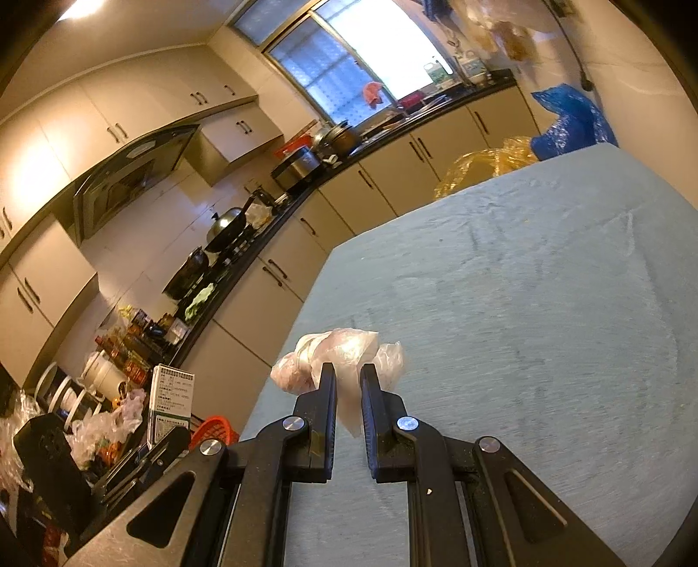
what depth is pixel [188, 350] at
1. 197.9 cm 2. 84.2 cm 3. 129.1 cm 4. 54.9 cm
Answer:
2
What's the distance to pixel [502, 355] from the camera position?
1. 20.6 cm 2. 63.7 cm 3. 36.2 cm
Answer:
1
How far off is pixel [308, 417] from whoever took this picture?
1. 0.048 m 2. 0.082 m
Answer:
2
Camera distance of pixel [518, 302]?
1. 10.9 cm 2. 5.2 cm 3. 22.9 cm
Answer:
3
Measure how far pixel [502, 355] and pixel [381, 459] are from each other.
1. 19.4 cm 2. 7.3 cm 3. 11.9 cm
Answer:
1
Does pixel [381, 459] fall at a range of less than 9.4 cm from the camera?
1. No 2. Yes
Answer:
2
